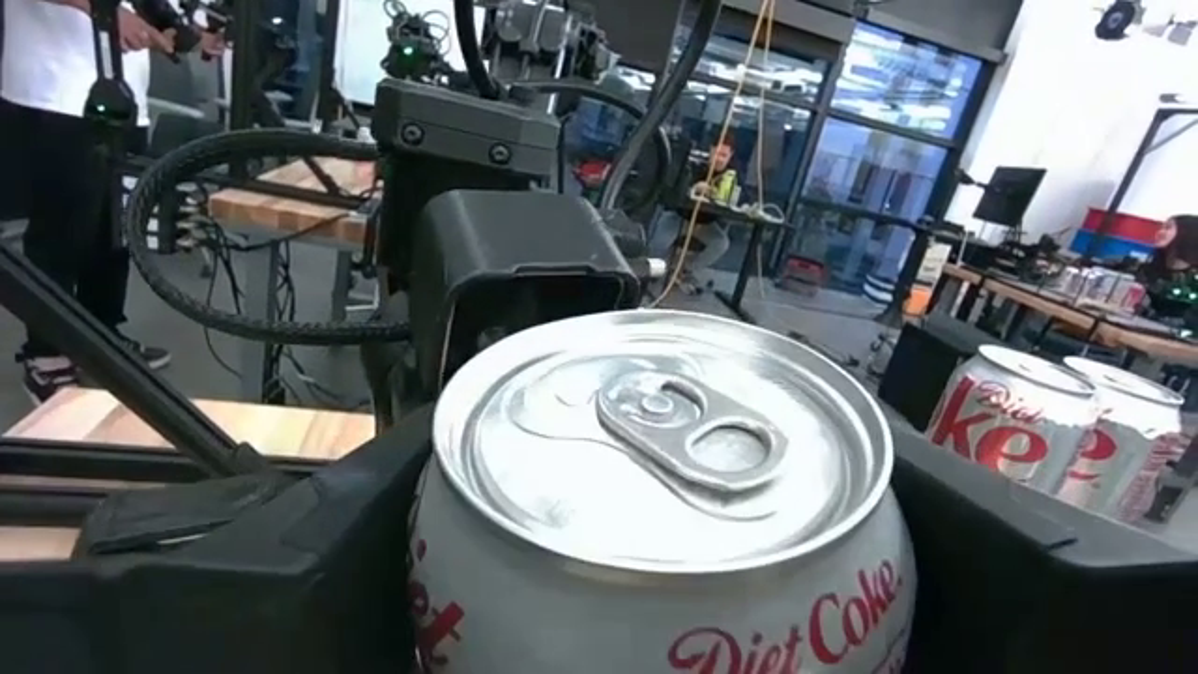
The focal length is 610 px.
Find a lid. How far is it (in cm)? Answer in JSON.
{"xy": [659, 439], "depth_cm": 7.3}
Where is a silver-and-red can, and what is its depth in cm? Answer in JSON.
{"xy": [659, 532], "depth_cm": 6.5}
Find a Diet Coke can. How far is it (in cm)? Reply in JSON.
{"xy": [1137, 440], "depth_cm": 30.6}
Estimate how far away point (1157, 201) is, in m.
3.147
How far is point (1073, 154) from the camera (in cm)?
371.0
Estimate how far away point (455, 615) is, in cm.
6.5
